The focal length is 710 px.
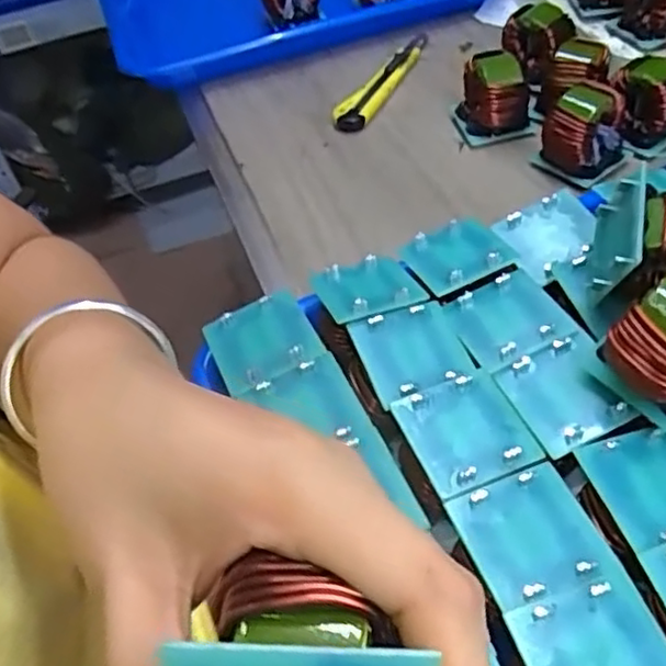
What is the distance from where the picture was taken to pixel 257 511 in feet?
0.455

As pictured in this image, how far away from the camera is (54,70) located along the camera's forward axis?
1.675 m

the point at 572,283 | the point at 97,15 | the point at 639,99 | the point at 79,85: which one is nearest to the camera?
the point at 572,283

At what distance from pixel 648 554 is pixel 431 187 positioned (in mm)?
288

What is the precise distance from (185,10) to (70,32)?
29.16 inches

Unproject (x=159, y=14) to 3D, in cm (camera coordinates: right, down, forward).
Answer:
(-17.5, -32.1, 72.3)

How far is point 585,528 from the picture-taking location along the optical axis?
0.251 meters

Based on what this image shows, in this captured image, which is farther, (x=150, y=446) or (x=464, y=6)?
(x=464, y=6)

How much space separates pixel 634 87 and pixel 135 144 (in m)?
1.440

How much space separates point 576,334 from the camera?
0.305m

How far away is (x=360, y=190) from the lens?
1.547 ft

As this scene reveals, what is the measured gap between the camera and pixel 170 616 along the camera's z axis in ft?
0.468

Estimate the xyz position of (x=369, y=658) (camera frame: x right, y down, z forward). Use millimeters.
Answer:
(6, 54, 118)

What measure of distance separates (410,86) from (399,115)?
0.038 meters

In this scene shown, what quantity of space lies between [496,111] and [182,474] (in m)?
0.389

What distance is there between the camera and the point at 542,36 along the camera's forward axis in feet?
1.635

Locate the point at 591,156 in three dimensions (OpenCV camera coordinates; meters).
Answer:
(0.158, -0.108, 0.431)

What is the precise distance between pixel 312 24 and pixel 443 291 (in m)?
0.354

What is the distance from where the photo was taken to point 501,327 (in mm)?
316

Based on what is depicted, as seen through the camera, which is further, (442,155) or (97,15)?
(97,15)

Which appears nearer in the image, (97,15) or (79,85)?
(97,15)

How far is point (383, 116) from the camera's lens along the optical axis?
21.00 inches

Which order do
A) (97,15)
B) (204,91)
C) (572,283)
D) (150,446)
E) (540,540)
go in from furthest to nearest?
1. (97,15)
2. (204,91)
3. (572,283)
4. (540,540)
5. (150,446)
